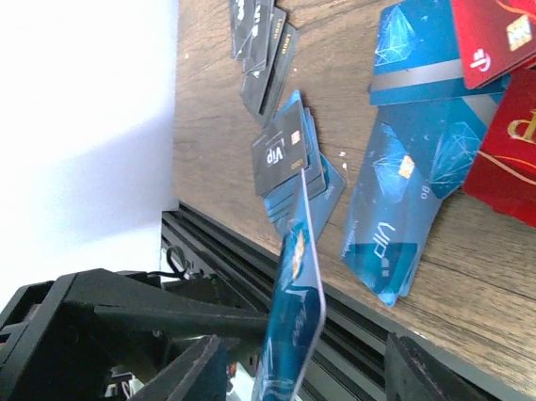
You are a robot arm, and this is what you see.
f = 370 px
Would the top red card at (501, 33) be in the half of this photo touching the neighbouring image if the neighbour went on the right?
yes
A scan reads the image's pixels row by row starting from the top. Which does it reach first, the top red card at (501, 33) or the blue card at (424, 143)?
the top red card
